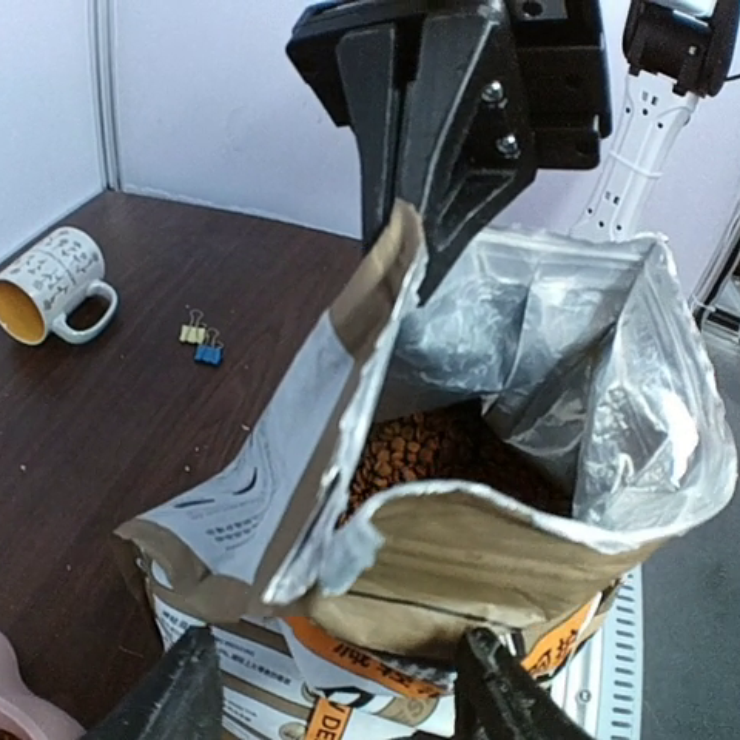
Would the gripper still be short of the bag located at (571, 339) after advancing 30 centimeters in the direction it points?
No.
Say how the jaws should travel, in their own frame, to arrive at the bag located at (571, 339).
Go 95 millimeters right, 23 millimeters up and 125 millimeters forward.
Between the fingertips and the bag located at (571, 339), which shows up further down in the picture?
The fingertips are further down in the picture.
